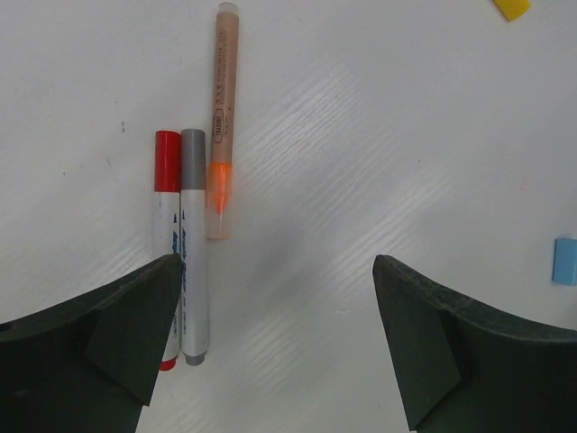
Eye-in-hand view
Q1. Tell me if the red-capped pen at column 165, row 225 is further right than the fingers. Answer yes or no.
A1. no

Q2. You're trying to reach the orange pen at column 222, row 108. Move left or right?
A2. left

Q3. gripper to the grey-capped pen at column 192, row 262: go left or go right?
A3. left

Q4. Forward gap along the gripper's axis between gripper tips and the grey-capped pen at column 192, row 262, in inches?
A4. 0.6 inches

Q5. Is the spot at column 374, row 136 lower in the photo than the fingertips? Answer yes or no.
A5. no

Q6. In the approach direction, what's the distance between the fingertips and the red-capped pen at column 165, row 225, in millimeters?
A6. 28 millimeters

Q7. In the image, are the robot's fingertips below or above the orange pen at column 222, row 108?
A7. below

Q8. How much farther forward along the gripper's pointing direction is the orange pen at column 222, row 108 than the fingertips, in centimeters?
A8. 7.5 centimeters

